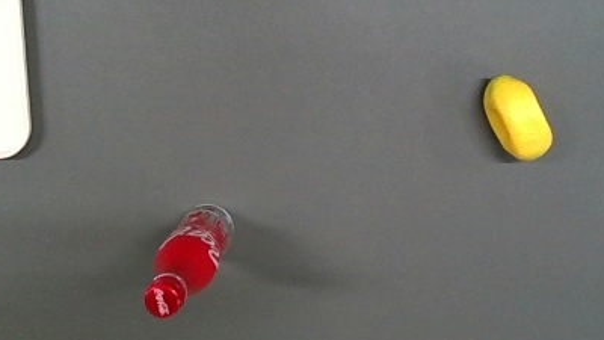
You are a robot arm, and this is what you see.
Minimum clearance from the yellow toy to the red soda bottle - 27 centimeters
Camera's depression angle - 79 deg
